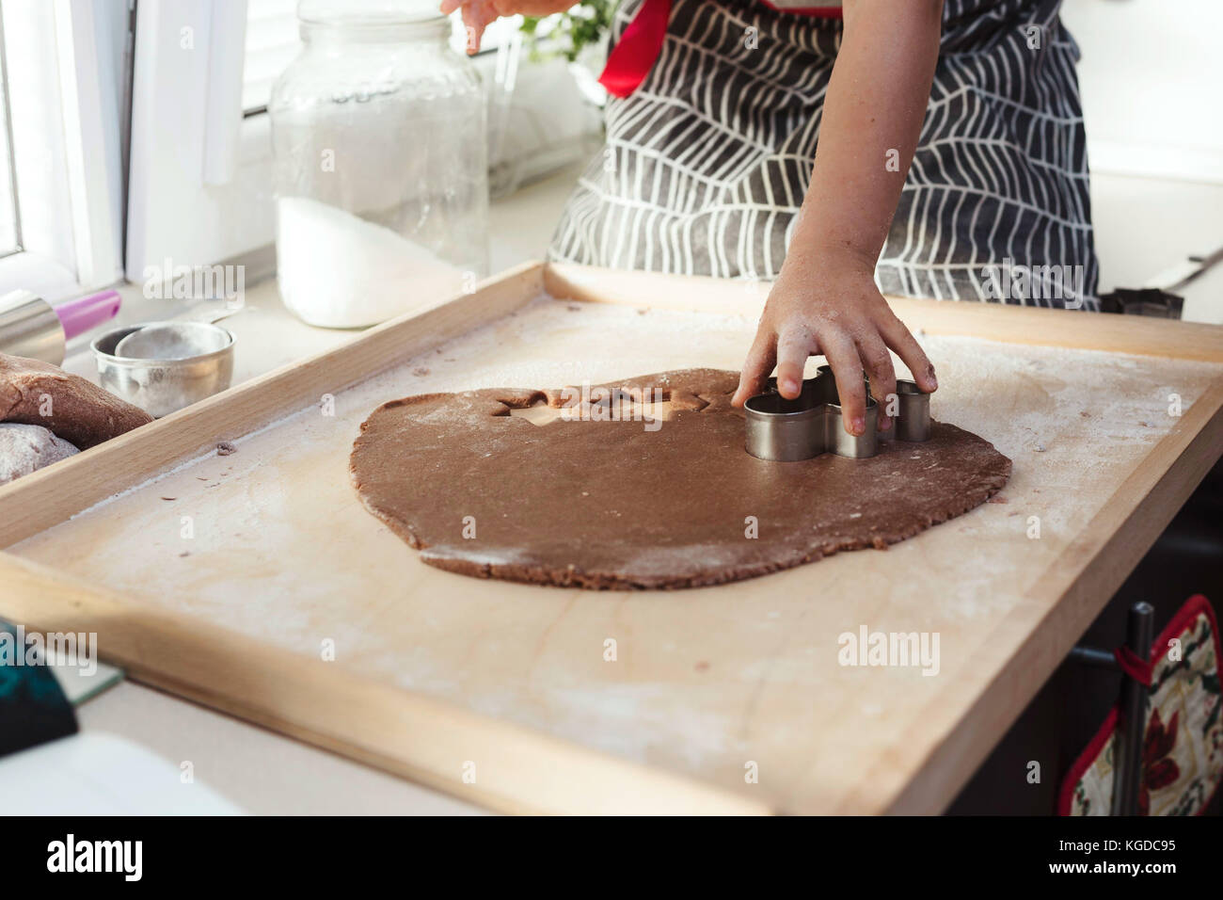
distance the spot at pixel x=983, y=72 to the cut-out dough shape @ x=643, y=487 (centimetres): 60.1
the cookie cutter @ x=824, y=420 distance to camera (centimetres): 97.7
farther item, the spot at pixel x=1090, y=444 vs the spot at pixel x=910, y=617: spot at pixel x=1090, y=444
